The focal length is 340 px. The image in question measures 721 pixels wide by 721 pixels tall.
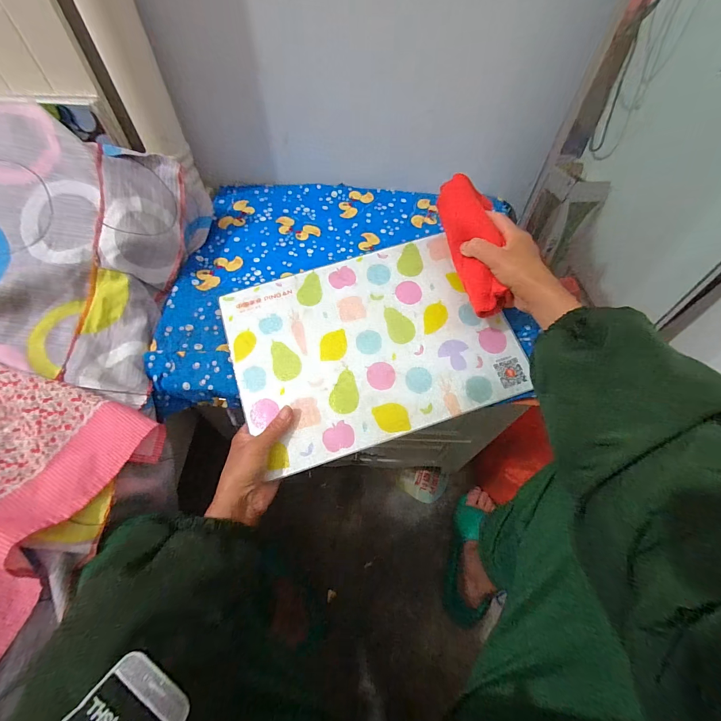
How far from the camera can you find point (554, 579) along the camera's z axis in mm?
356

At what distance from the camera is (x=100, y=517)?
1.104 feet

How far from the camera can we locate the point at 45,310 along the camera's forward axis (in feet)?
1.321

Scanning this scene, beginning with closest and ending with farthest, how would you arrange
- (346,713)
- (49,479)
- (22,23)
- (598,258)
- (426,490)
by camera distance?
(49,479) → (22,23) → (346,713) → (426,490) → (598,258)

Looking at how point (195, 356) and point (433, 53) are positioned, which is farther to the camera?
point (433, 53)

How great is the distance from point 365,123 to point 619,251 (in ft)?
3.007

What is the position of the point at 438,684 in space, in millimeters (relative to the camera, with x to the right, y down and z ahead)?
(146, 602, 627)

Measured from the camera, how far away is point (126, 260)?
0.423 meters

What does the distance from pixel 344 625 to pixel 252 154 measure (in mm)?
910

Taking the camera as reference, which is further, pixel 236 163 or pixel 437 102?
pixel 236 163

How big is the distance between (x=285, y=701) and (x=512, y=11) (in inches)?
43.66

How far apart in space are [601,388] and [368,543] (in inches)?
25.99

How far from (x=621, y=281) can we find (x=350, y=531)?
1.049 m

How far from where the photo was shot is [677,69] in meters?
0.854

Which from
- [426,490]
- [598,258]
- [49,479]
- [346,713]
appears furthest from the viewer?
[598,258]

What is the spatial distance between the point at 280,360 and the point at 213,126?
0.412 m

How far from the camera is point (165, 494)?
41.4cm

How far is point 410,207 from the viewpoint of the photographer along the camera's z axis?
0.586m

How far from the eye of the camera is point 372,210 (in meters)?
0.580

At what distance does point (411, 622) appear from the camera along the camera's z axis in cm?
69.0

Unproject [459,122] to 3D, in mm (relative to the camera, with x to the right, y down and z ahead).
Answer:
(155, -373, 528)

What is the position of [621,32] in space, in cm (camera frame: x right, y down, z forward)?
(74.8, -93.9, 96.5)
